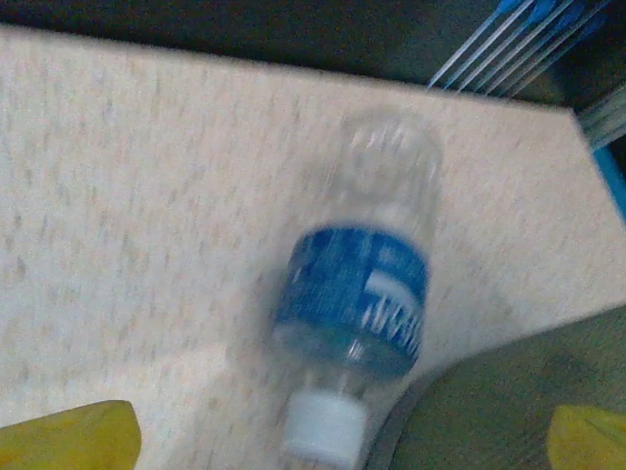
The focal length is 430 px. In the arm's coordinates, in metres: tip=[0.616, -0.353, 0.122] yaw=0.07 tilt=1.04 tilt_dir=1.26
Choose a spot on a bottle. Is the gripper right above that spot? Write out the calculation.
Bottle: pixel (350, 308)
Where the gripper would land: (207, 447)
Error right in the picture ~ 0.028 m
Error up in the picture ~ 0.046 m
Picture right, in the arm's axes = (cos(yaw), sin(yaw)) = (cos(0.07), sin(0.07)) = (0.998, 0.070)
Picture up, in the arm's axes = (-sin(yaw), cos(yaw)) = (-0.070, 0.998)
Move = error right * picture right + error up * picture up = 0.028 * (0.998, 0.070) + 0.046 * (-0.070, 0.998) = (0.025, 0.048) m
Goal = tip + move = (0.616, -0.353) + (0.025, 0.048) = (0.641, -0.305) m
Distance to move = sqrt(0.025**2 + 0.048**2) = 0.054 m
Lined up (within 0.02 m)? 0.054 >= 0.02, so no
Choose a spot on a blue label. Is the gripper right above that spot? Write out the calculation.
Blue label: pixel (356, 278)
Where the gripper would land: (207, 447)
Error right in the picture ~ 0.030 m
Error up in the picture ~ 0.058 m
Picture right, in the arm's axes = (cos(yaw), sin(yaw)) = (cos(0.07), sin(0.07)) = (0.998, 0.070)
Picture up, in the arm's axes = (-sin(yaw), cos(yaw)) = (-0.070, 0.998)
Move = error right * picture right + error up * picture up = 0.030 * (0.998, 0.070) + 0.058 * (-0.070, 0.998) = (0.026, 0.060) m
Goal = tip + move = (0.616, -0.353) + (0.026, 0.060) = (0.642, -0.293) m
Distance to move = sqrt(0.026**2 + 0.060**2) = 0.065 m
Lined up (within 0.02 m)? 0.065 >= 0.02, so no
